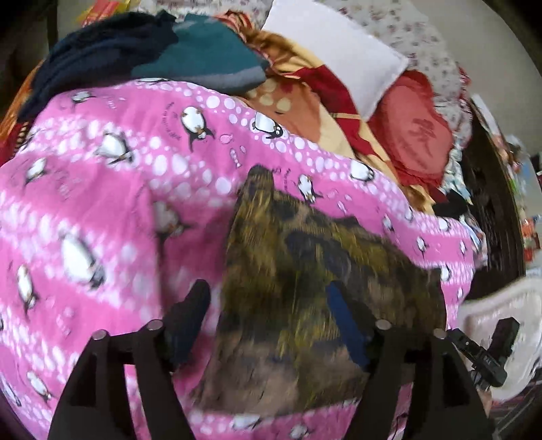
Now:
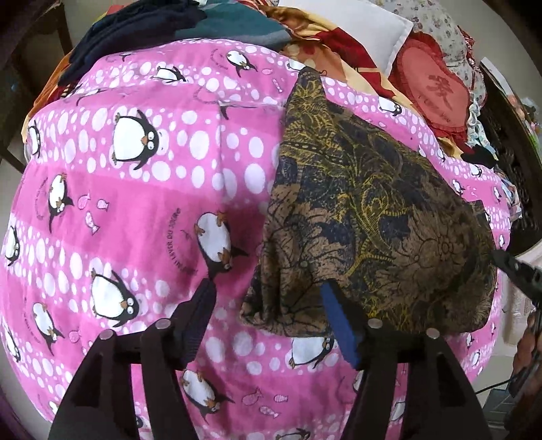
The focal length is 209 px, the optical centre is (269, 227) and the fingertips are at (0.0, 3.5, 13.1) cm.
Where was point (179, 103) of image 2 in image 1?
[118, 227]
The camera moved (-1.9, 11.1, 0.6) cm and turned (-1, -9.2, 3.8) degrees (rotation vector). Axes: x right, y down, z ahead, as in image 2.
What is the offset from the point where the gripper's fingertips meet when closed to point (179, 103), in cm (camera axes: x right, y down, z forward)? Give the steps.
Same point in image 1: (118, 227)
Lens distortion: too large to triangulate
Estimated depth ≈ 14.5 cm
Right of the camera ≈ -7.7 cm
Down from the camera ≈ -10.7 cm
From the fingertips = (right, down, depth) − fingertips = (-7.7, -10.7, 14.5) − (0.0, 3.5, 13.1) = (-7.7, -14.2, 1.4) cm
Is that point where the fingertips would close? no
